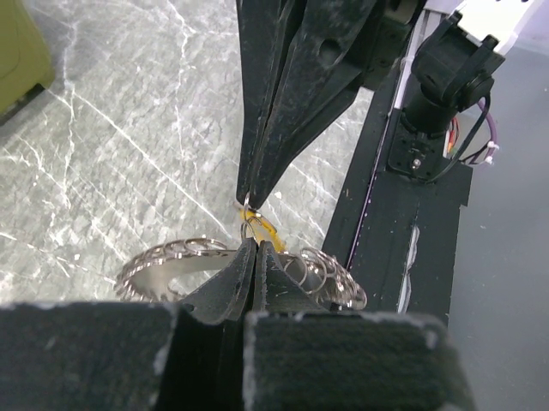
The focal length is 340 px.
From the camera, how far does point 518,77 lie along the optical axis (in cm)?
55.0

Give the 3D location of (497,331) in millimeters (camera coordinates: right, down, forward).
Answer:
(242, 134, 358)

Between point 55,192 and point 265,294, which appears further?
point 55,192

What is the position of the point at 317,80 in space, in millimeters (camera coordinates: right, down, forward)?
(16, -45, 117)

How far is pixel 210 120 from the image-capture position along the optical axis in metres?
0.478

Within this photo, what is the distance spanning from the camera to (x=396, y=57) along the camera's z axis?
0.140 metres

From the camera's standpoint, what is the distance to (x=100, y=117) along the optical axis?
471mm

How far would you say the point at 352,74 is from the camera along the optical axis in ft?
0.477

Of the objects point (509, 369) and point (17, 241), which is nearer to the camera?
point (509, 369)

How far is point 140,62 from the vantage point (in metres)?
0.526

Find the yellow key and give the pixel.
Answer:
(262, 228)

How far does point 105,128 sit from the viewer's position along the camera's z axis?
1.516 ft

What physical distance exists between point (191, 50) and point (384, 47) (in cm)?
48.3

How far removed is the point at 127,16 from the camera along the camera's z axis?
576mm

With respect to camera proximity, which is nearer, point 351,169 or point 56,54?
point 351,169

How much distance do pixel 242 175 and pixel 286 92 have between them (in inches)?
1.66

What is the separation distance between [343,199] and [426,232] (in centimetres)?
10.8

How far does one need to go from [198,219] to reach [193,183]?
5.2cm
